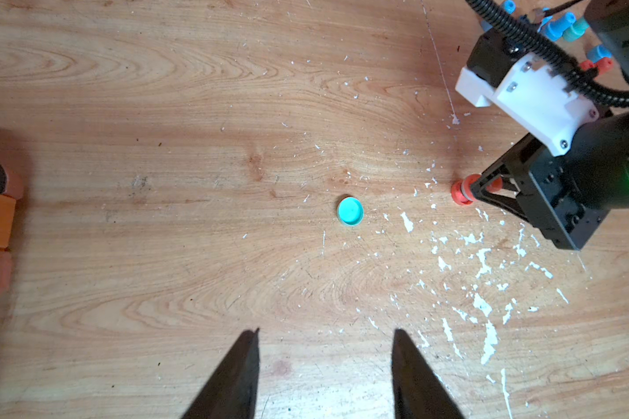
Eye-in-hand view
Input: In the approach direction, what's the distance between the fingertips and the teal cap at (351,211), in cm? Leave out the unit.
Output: 18.9
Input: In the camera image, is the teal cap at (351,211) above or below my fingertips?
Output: above
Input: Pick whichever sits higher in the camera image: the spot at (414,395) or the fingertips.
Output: the fingertips
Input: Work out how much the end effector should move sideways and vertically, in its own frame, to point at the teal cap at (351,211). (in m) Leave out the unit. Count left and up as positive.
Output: (-0.030, -0.076)
